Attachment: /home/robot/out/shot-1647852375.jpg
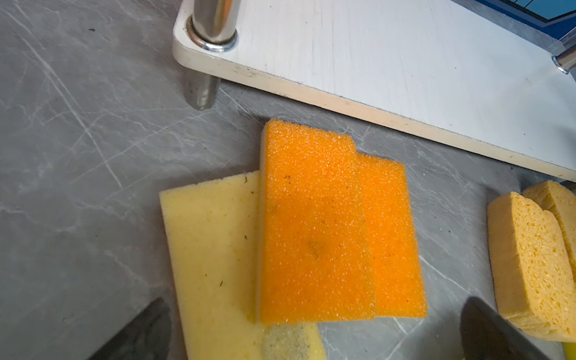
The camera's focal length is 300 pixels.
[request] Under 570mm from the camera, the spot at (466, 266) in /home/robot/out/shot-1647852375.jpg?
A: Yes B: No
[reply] A: Yes
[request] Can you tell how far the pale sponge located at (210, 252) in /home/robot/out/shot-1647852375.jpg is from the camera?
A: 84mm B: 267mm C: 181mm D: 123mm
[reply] C: 181mm
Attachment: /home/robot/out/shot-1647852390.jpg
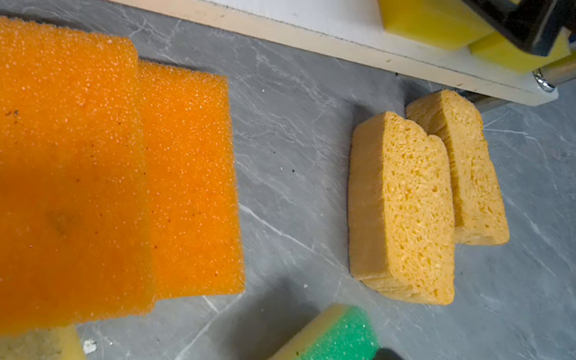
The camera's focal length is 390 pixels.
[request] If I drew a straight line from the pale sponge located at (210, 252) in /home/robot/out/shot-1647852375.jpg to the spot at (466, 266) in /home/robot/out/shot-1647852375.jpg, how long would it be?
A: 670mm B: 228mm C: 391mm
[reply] B: 228mm
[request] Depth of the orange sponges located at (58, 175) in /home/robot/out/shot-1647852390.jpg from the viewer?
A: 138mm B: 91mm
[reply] A: 138mm
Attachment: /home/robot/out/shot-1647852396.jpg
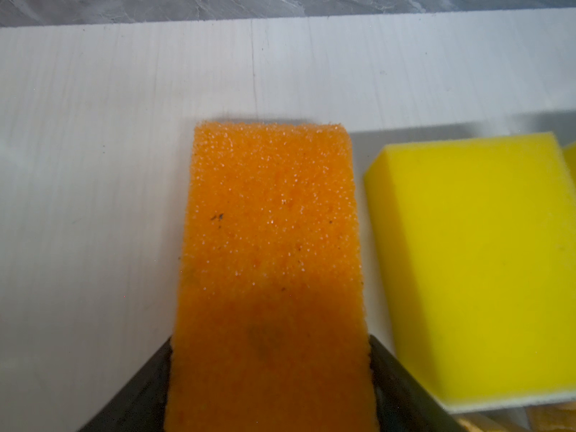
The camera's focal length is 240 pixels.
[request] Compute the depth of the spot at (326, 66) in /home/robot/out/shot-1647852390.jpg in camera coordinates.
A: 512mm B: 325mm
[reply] B: 325mm
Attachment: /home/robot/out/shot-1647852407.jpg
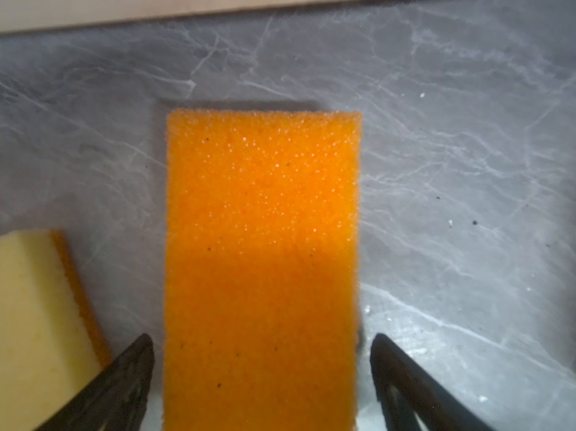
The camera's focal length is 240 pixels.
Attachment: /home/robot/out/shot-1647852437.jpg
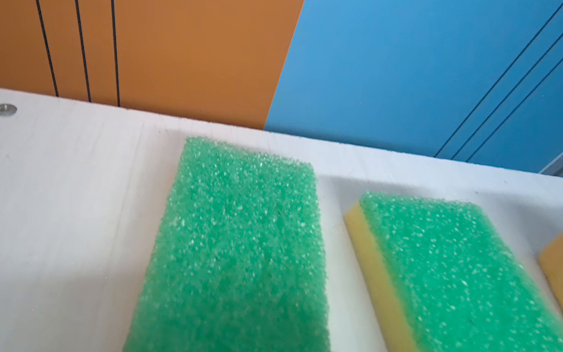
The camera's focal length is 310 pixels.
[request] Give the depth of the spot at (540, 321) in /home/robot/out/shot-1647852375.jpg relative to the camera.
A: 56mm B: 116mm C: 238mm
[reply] C: 238mm
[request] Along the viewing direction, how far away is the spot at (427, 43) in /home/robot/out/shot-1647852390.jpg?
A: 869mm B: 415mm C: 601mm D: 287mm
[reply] D: 287mm
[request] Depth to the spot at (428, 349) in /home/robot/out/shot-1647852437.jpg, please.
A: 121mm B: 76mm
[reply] A: 121mm
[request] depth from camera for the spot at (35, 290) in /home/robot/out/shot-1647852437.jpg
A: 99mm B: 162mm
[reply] A: 99mm
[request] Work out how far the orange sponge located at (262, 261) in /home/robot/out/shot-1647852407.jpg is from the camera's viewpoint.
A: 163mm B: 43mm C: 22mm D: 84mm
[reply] D: 84mm
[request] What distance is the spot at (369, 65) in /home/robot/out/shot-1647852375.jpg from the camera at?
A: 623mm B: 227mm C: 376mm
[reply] B: 227mm
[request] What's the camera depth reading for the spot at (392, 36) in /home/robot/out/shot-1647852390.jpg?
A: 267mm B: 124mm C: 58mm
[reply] A: 267mm
